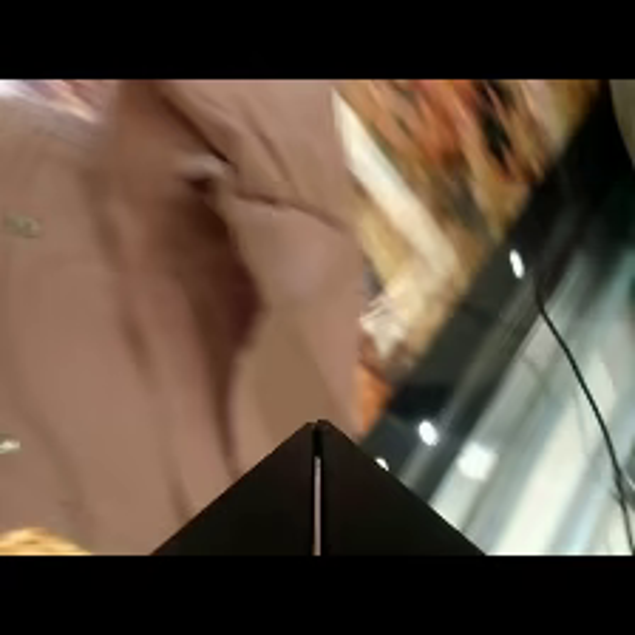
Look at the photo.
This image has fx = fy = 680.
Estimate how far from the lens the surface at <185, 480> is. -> 0.358 m
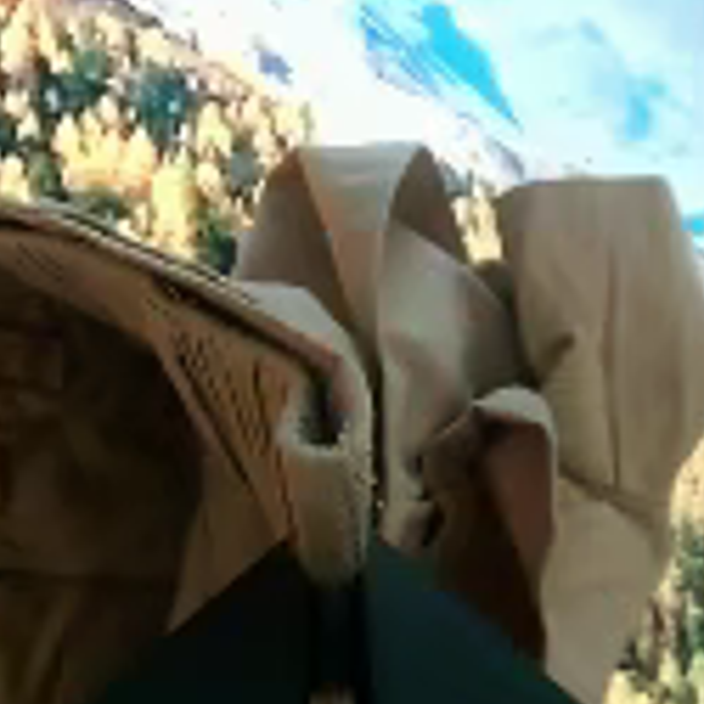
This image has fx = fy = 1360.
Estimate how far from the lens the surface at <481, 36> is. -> 0.489 m
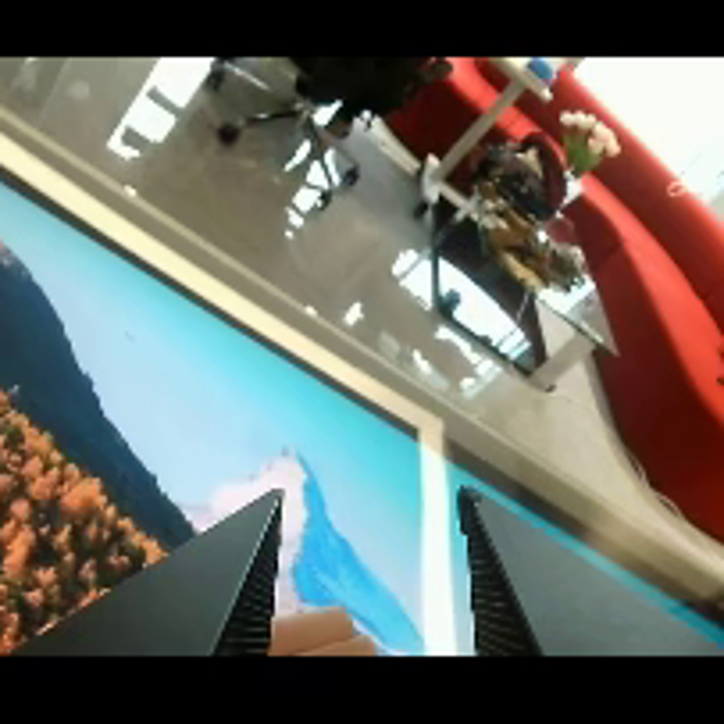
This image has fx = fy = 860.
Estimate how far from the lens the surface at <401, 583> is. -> 0.865 m
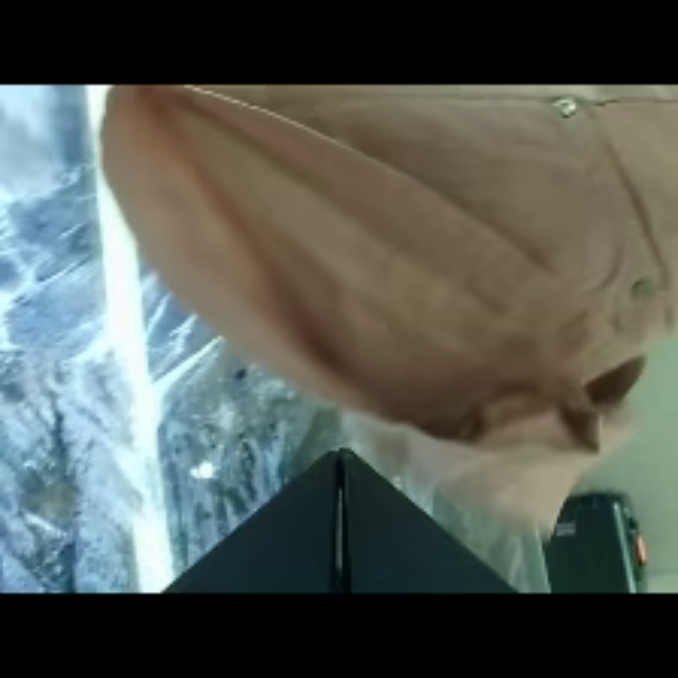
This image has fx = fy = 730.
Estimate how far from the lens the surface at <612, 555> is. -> 1.856 m
